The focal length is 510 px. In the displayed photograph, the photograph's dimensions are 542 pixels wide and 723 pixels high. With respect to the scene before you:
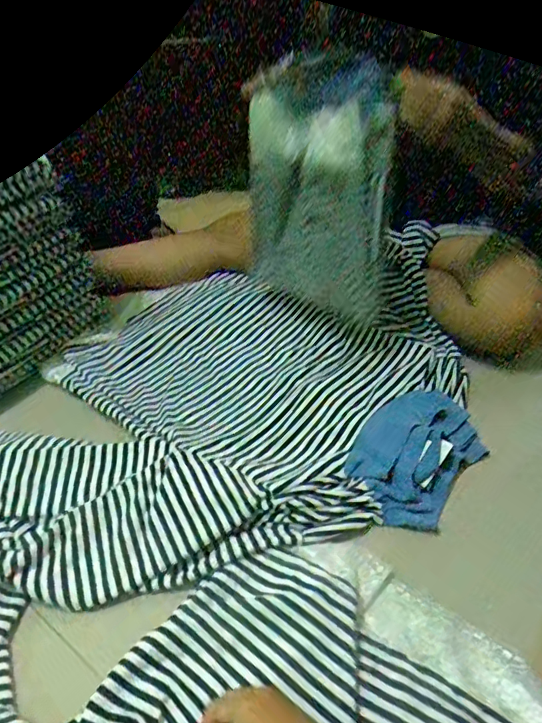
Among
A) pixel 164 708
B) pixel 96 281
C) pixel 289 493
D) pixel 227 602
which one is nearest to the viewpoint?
pixel 164 708

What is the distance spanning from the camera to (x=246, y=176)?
2.603ft

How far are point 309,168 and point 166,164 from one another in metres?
0.241

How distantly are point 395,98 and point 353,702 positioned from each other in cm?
62.3

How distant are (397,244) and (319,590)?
1.790ft

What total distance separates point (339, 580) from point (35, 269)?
0.621 meters

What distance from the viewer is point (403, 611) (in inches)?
20.75

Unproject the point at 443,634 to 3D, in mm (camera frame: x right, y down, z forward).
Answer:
(172, 274, 506)

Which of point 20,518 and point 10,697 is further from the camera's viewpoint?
point 20,518

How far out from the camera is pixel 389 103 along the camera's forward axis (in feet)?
1.925

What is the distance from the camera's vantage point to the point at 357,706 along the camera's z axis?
1.481ft

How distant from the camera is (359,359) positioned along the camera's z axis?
2.692 ft

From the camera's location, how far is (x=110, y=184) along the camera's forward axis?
80.0cm

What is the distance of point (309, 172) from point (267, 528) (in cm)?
49.0

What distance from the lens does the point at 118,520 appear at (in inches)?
23.25

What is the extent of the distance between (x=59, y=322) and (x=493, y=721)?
765 mm

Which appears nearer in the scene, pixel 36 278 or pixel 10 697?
pixel 10 697

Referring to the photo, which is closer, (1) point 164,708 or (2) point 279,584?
(1) point 164,708

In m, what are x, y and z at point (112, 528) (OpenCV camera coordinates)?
(-0.184, 0.193, 0.586)

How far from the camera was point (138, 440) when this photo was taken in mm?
690

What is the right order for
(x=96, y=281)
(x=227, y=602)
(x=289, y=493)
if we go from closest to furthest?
(x=227, y=602) → (x=289, y=493) → (x=96, y=281)

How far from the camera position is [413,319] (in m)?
0.785

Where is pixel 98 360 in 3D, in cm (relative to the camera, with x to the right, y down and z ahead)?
(-28.3, -0.2, 83.0)
